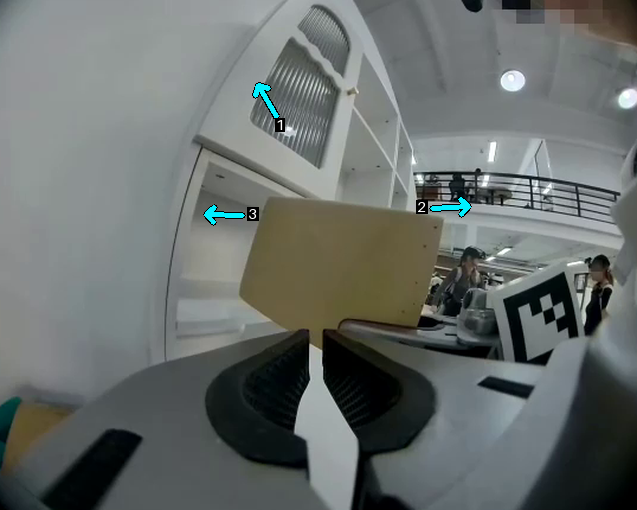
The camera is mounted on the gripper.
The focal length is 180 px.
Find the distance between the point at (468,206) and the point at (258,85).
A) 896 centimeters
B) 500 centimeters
B) 500 centimeters

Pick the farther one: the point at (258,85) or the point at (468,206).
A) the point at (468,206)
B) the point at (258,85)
A) the point at (468,206)

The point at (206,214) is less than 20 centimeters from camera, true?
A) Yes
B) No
B) No

